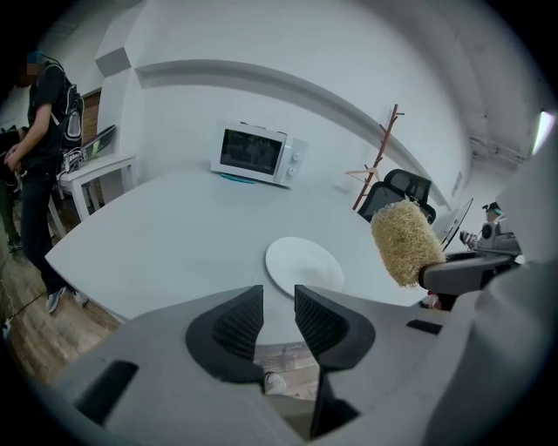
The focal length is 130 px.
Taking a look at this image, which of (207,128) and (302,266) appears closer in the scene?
(302,266)

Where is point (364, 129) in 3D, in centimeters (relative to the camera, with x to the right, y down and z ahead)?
(79.4, -86.6, 94.5)

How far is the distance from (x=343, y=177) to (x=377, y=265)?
109.3 centimetres

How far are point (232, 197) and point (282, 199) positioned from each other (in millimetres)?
192

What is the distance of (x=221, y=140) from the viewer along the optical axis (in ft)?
1.66

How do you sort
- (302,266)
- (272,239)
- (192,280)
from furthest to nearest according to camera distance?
1. (272,239)
2. (302,266)
3. (192,280)

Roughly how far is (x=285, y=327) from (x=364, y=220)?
654 millimetres

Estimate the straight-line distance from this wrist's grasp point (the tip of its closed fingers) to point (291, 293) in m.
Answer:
0.08

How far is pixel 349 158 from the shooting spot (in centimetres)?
107.7

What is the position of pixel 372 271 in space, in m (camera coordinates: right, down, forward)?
(0.229, 0.121, 0.273)

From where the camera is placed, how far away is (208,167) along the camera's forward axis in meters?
0.66

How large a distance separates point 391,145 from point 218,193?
1661mm

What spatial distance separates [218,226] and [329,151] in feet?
3.75

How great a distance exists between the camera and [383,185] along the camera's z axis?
81.7 centimetres

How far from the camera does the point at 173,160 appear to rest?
87.1 cm

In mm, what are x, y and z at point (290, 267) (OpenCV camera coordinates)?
(19, 78, 216)

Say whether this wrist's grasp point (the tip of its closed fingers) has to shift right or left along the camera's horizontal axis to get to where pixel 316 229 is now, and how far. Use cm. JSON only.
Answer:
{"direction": "right", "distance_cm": 9.8}

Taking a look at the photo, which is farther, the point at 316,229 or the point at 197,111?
the point at 197,111

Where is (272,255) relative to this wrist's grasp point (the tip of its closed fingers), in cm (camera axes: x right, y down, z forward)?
(-2.0, 0.5, 11.5)

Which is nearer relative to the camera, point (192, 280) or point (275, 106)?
point (192, 280)

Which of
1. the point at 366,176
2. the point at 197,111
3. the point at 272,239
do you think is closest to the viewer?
the point at 272,239

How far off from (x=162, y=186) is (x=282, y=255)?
1.422 ft

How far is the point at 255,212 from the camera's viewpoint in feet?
1.19

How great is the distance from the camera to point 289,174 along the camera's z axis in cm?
62.2

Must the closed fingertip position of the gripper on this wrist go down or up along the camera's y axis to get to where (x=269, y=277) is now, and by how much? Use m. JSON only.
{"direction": "down", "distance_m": 0.033}

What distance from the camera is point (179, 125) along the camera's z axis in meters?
0.74

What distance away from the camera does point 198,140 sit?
0.84 metres
